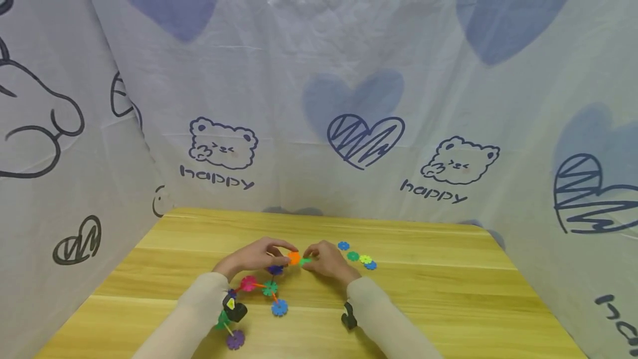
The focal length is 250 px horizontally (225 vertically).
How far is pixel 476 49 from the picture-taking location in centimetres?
49.6

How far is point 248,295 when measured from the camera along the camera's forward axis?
0.549 metres

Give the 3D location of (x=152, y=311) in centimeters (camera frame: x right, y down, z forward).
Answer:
(-32.2, 27.8, 47.8)

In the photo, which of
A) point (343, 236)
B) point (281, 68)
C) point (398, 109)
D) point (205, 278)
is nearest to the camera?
point (205, 278)

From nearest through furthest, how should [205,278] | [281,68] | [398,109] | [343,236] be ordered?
[205,278] → [281,68] → [398,109] → [343,236]

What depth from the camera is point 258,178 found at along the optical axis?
71.6 cm

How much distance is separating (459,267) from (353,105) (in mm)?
529

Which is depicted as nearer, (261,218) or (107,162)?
(107,162)

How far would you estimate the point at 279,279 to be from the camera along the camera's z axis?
23.22 inches

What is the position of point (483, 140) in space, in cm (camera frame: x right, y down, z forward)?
(40.6, -11.0, 62.6)

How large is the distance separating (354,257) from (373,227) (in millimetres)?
145

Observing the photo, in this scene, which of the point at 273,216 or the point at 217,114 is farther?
the point at 273,216

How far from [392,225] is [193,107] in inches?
25.99

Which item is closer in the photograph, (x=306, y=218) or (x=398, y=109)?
(x=398, y=109)

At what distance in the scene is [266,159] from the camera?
670 millimetres

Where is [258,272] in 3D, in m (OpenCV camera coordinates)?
(-0.144, 0.235, 0.575)

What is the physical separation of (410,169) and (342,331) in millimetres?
458

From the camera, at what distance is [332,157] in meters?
0.657

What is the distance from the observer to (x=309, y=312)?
523mm

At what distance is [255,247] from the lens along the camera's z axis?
500mm

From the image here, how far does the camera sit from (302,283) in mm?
587

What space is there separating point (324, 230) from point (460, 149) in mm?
443

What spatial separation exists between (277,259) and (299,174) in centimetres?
27.2
